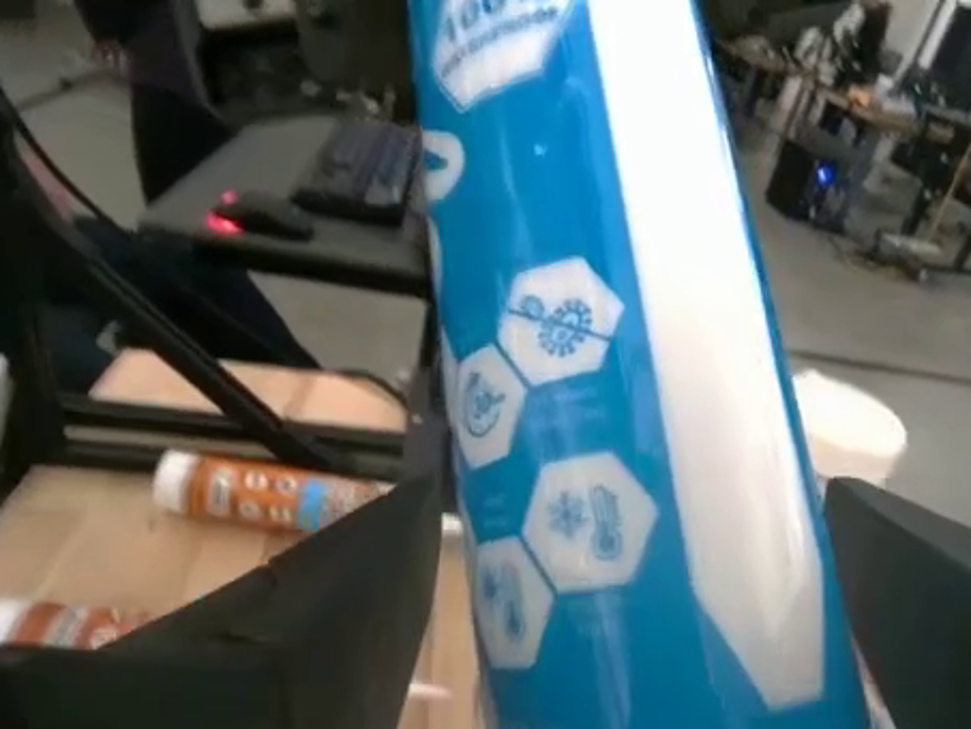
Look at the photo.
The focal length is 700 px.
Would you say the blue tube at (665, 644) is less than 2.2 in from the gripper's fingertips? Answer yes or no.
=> yes
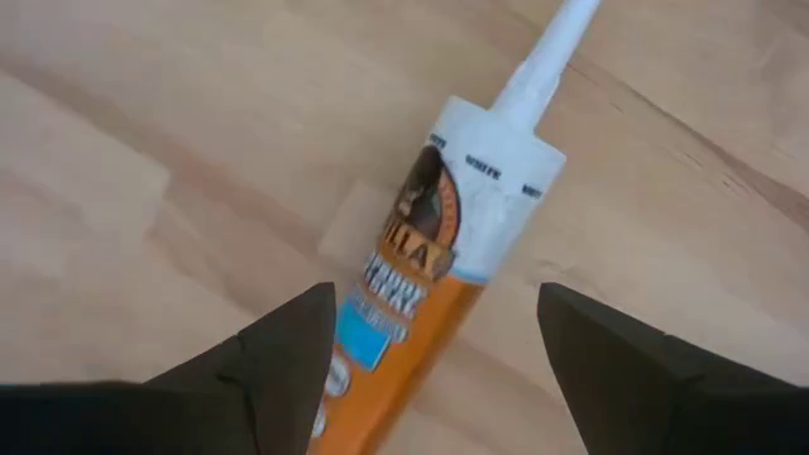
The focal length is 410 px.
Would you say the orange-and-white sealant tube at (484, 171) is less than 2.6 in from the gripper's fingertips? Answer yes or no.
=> yes
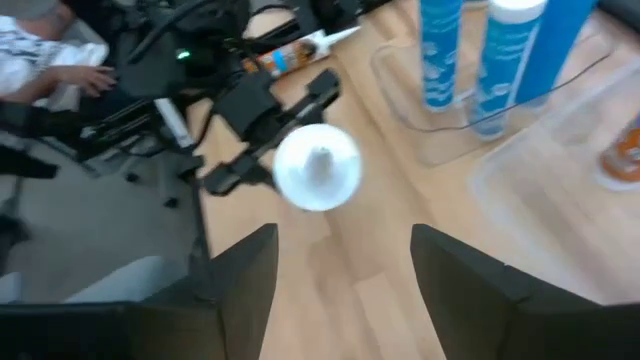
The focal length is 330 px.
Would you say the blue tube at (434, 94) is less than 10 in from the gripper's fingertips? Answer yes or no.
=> no
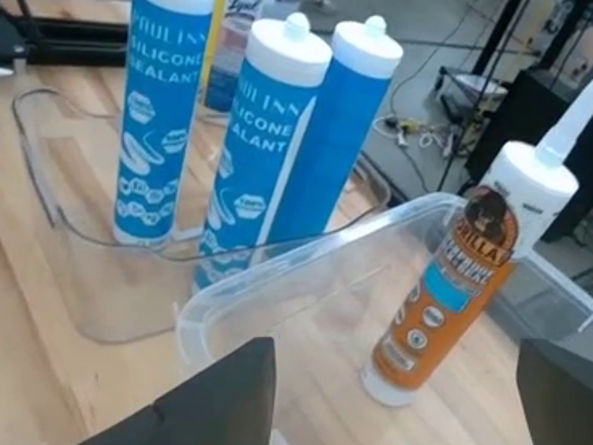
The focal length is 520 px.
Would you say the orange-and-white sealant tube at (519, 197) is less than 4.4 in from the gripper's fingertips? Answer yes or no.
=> no
